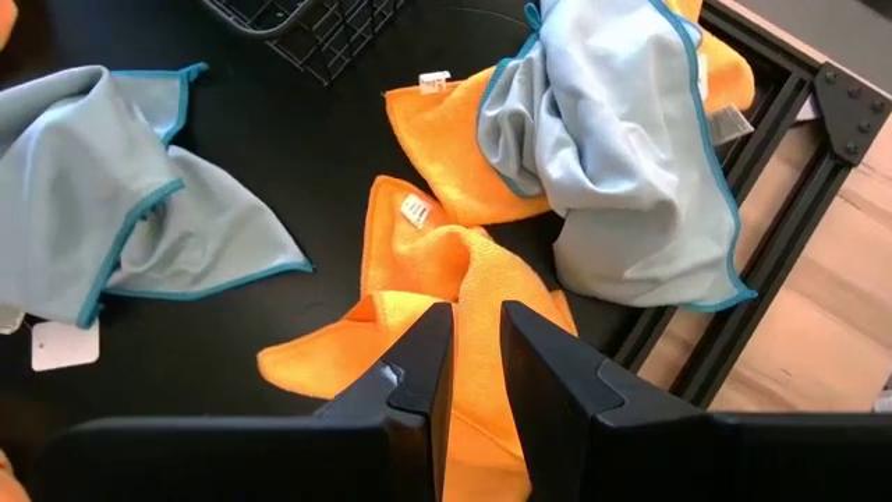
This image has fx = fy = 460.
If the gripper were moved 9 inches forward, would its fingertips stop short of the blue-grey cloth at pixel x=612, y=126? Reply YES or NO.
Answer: NO
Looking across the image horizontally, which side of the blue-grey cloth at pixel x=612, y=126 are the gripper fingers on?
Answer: left
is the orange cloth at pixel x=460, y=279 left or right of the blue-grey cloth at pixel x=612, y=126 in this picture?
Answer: left
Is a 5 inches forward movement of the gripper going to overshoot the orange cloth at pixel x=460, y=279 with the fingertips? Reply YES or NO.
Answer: NO
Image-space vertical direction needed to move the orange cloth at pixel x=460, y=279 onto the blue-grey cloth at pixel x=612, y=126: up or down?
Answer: up
